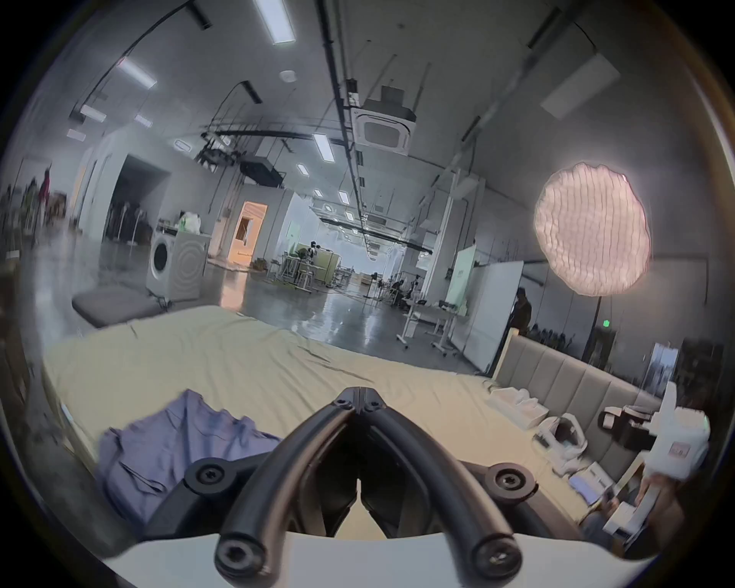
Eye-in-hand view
Pixel (281, 276) and pixel (505, 304) differ in depth, and the closer of them is pixel (505, 304).
The distance of pixel (481, 404) from pixel (281, 276) is about 633 centimeters.
The distance of pixel (183, 220) from pixel (505, 304) is about 436 centimeters.
Pixel (183, 220) has a depth from the camera of 180 centimeters.
From the viewpoint of this photo, pixel (415, 392) is 90 centimeters away.
Comparing pixel (267, 133) and pixel (348, 251), the smaller distance from the camera belongs to pixel (267, 133).
The Euclidean distance from pixel (267, 133) to pixel (348, 251) measures 474 centimeters.
